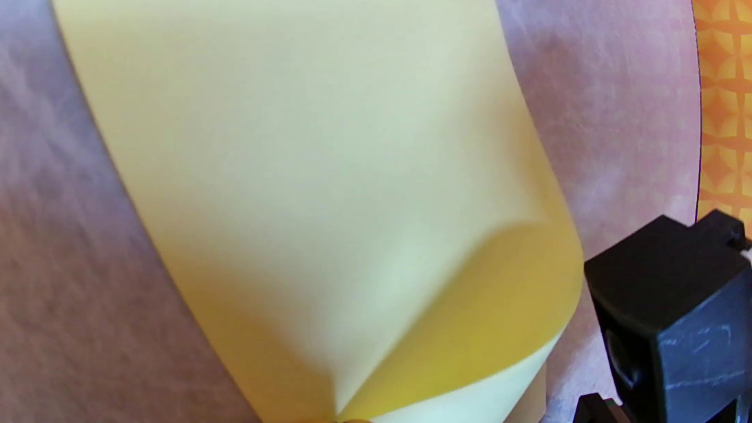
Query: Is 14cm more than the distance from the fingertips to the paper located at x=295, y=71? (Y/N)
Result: Y
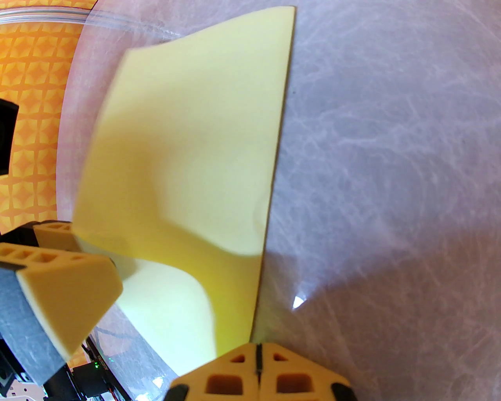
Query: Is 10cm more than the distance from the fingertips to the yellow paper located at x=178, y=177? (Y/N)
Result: Y
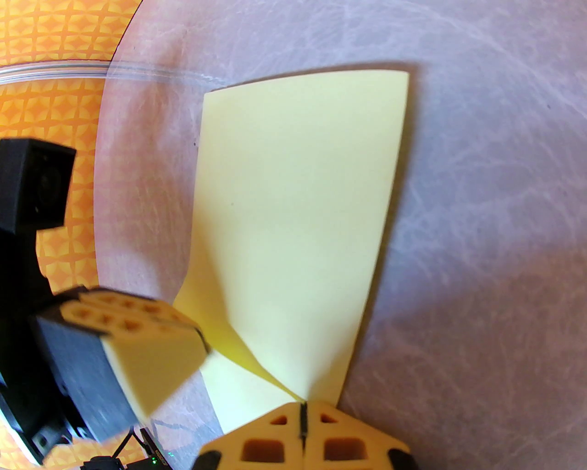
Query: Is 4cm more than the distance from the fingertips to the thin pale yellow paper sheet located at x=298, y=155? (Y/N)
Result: N
